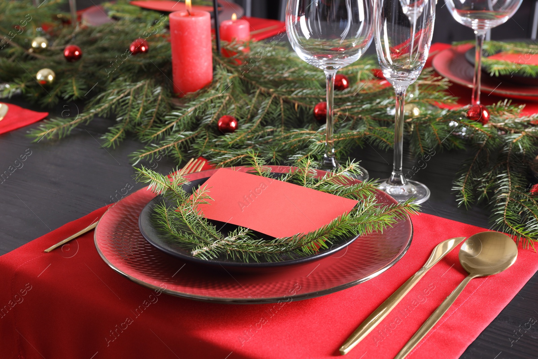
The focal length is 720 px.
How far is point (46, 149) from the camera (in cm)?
104.8
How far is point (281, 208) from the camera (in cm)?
71.0
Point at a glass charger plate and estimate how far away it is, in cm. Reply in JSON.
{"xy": [234, 284], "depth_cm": 63.2}
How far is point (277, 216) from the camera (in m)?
0.698
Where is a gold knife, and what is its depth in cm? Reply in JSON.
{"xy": [398, 295], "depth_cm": 65.8}
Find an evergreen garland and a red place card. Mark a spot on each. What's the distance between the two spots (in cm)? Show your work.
Evergreen garland: pixel (244, 238), depth ~ 67.3 cm
Red place card: pixel (269, 204), depth ~ 71.8 cm
Offset in the image plane ~ 3.9 cm
Depth offset = 71.8 - 67.3 = 4.5 cm
Distance = sqrt(offset in the image plane**2 + depth offset**2) = sqrt(3.9**2 + 4.5**2) = 6.0 cm
